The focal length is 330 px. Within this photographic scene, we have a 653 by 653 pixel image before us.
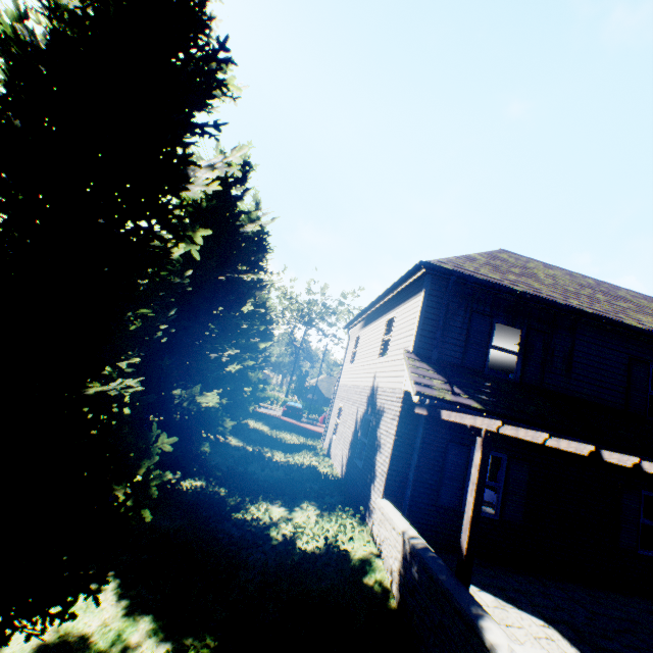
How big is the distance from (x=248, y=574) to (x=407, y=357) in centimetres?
575

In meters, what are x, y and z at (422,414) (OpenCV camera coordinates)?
(2.44, 2.24, 8.27)

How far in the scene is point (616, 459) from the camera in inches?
217

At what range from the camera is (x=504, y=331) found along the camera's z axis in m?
12.1

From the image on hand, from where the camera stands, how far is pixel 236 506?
355 inches

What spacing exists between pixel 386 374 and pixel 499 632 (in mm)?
6765

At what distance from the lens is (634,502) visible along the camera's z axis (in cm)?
877

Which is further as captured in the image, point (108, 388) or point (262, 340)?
point (262, 340)

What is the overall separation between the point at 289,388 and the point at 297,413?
21774 millimetres

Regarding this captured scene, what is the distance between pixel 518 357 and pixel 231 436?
13.9 meters

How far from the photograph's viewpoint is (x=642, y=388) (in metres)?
9.36

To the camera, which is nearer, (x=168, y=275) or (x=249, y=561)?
(x=168, y=275)

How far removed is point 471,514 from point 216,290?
8.19 meters

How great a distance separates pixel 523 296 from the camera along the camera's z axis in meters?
8.89

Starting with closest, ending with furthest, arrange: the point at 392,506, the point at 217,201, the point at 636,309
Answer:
the point at 392,506
the point at 217,201
the point at 636,309

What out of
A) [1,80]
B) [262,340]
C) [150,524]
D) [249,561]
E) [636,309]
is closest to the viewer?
[1,80]

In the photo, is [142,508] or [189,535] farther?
[189,535]

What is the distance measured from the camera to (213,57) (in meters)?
4.89

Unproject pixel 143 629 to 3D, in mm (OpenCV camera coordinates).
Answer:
(-2737, 4521, 4879)

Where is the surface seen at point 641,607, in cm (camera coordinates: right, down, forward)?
(736, 657, 764)

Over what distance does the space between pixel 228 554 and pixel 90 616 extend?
2491 millimetres

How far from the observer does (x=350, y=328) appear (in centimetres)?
1869

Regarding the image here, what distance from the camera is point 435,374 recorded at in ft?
26.2
